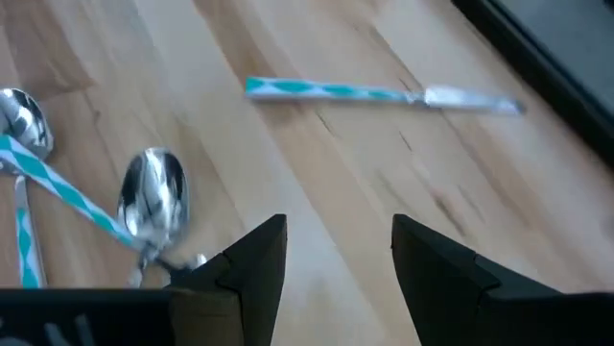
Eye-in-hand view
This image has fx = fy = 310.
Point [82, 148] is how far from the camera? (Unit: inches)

7.6 inches, roughly.

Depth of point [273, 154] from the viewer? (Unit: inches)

8.3 inches from the camera.

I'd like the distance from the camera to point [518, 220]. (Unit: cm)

21.5 centimeters from the camera.

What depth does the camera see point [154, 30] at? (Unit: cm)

It's about 23.9 centimeters away.

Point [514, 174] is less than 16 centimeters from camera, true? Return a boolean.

false

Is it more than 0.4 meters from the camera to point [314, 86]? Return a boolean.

false

